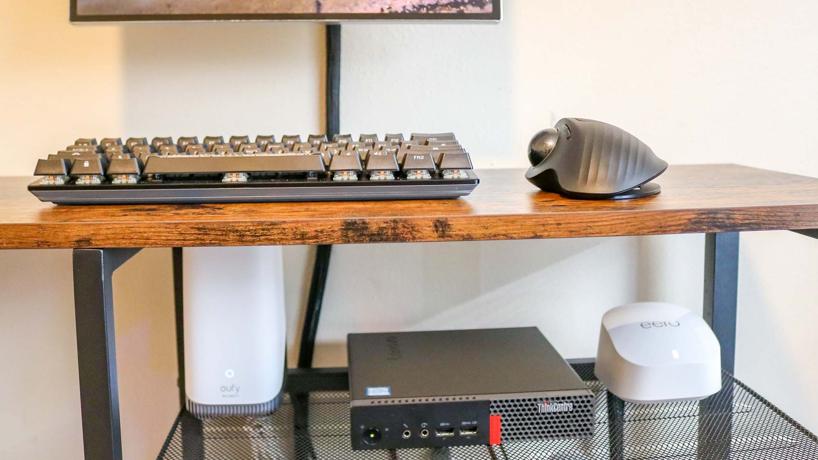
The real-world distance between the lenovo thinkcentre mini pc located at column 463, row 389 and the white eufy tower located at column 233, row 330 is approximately 200 mm.
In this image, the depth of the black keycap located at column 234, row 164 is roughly 618 mm.
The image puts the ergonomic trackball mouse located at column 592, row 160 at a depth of 628 mm.
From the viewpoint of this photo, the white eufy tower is 735 mm away.
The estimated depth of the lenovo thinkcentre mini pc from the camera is 676 mm.
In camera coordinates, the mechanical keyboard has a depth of 617 mm.
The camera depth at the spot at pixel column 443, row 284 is 920 mm.
